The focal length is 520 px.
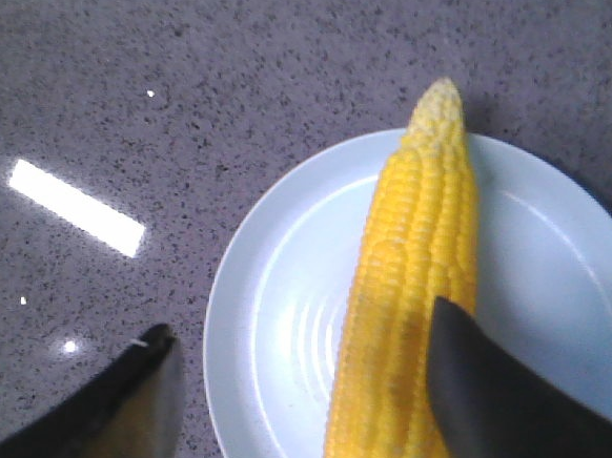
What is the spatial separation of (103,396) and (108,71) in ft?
0.958

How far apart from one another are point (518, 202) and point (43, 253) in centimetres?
27.5

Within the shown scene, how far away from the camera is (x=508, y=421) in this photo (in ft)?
0.259

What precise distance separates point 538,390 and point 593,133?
0.162m

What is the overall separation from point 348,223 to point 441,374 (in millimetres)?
139

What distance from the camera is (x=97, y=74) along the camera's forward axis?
33.3cm

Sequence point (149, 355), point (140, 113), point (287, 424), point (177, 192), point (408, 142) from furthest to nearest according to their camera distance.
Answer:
point (140, 113) > point (177, 192) > point (287, 424) > point (408, 142) > point (149, 355)

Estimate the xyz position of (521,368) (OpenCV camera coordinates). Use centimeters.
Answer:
(3.6, 2.4, 9.0)

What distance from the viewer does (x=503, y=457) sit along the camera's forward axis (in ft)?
0.268

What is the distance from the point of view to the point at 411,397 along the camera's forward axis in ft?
0.576

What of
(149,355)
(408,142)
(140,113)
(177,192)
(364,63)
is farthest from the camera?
(140,113)

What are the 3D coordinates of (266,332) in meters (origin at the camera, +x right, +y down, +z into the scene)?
(-0.019, 0.049, 0.247)

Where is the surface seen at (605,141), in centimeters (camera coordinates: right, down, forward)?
(11.8, -3.5, 20.8)

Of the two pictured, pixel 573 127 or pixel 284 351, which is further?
pixel 284 351

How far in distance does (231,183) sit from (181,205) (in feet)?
0.110

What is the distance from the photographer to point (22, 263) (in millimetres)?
330

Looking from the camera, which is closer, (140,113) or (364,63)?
(364,63)

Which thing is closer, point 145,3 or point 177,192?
point 177,192

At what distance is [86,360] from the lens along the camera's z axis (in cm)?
29.6

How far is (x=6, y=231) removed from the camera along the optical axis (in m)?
0.341

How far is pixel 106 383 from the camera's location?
8.7 centimetres

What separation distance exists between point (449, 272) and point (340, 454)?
2.93 inches

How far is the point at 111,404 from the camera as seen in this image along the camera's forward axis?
81mm
